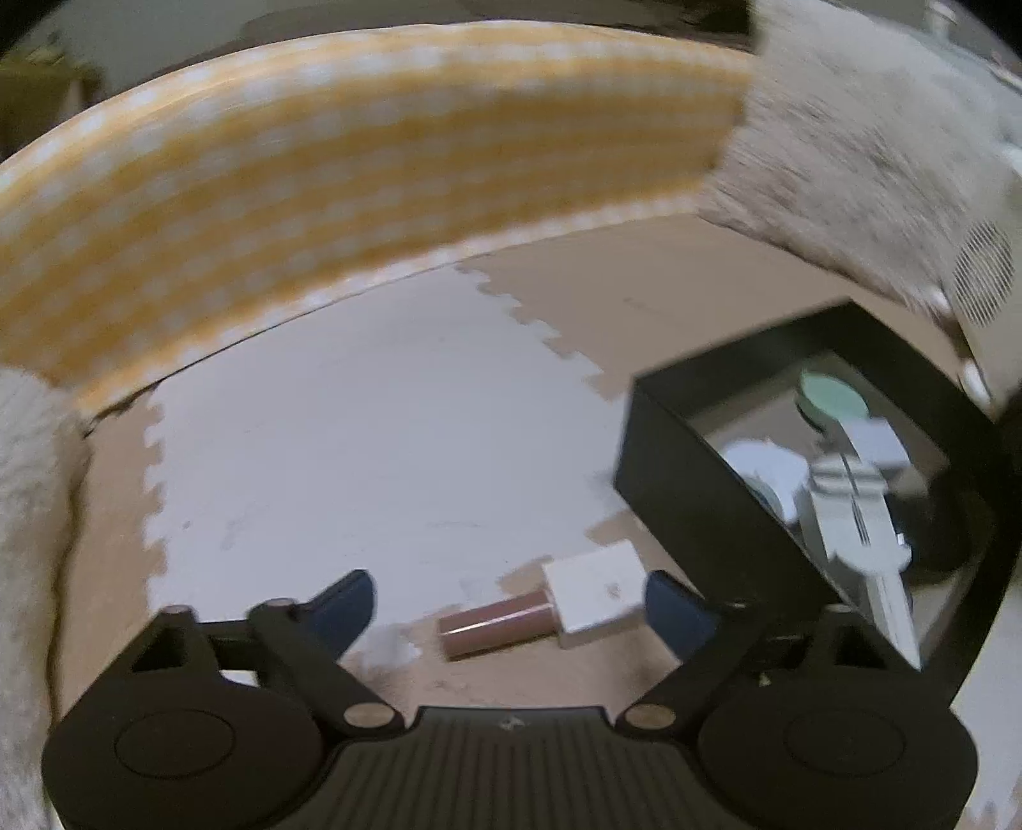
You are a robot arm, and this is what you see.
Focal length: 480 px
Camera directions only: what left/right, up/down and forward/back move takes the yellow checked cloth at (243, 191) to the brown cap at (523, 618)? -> Right by 187 millimeters, down by 244 millimeters, back by 75 millimeters
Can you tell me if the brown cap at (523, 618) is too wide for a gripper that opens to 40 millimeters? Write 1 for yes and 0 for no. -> 0
